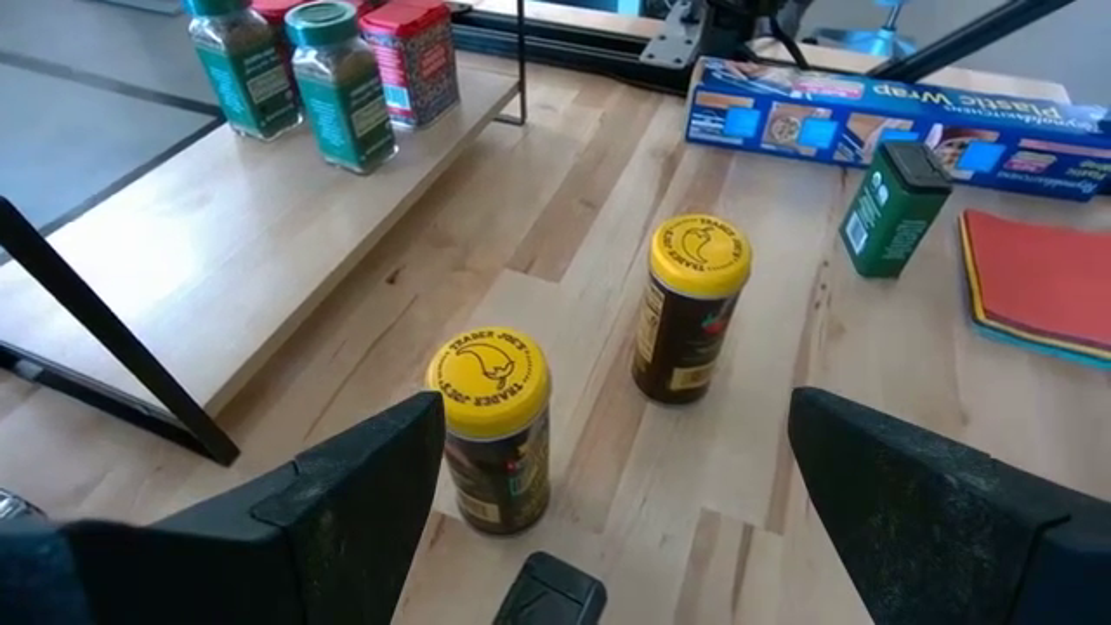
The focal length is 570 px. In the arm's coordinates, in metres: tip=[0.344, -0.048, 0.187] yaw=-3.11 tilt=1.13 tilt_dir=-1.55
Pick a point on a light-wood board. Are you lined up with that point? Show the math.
Light-wood board: pixel (261, 226)
Spot straight below the gripper: (581, 607)
Gap right in the image ≈ -0.211 m
Gap up in the image ≈ 0.248 m
Image right, in the arm's axes = (cos(yaw), sin(yaw)) = (cos(-3.11), sin(-3.11)) = (-1.000, -0.032)
Image up, in the arm's axes = (-sin(yaw), cos(yaw)) = (0.032, -1.000)
Move = gap right × image right + gap up × image up = -0.211 × (-1.000, -0.032) + 0.248 × (0.032, -1.000) = (0.219, -0.241) m
Target = tip + move = (0.344, -0.048) + (0.219, -0.241) = (0.563, -0.289) m
Length of the move = √(0.219² + (-0.241)²) = 0.326 m
Lined up (within 0.02 m)? 0.326 ≥ 0.02, so no
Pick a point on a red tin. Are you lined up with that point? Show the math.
Red tin: pixel (412, 63)
Spot straight below the gripper: (581, 607)
Gap right in the image ≈ -0.121 m
Gap up in the image ≈ 0.372 m
Image right, in the arm's axes = (cos(yaw), sin(yaw)) = (cos(-3.11), sin(-3.11)) = (-1.000, -0.032)
Image up, in the arm's axes = (-sin(yaw), cos(yaw)) = (0.032, -1.000)
Move = gap right × image right + gap up × image up = -0.121 × (-1.000, -0.032) + 0.372 × (0.032, -1.000) = (0.133, -0.368) m
Target = tip + move = (0.344, -0.048) + (0.133, -0.368) = (0.477, -0.416) m
Length of the move = √(0.133² + (-0.368)²) = 0.391 m
Lined up (within 0.02 m)? 0.391 ≥ 0.02, so no
